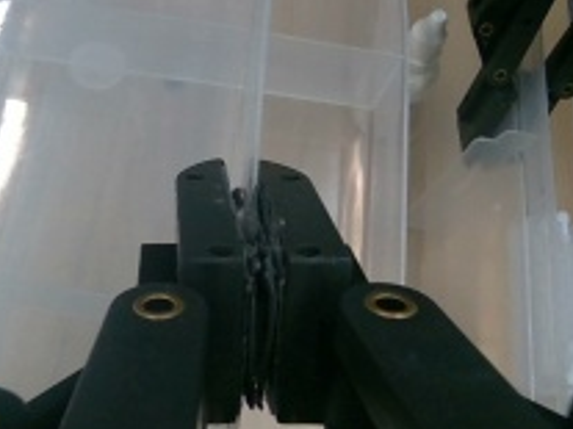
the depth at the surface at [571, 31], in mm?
245
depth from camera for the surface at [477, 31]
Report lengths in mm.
248
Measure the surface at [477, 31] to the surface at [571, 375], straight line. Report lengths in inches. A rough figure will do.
5
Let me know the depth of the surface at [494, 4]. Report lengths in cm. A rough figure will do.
24
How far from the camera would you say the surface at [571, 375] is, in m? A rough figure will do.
0.21
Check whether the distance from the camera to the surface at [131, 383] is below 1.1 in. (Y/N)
N
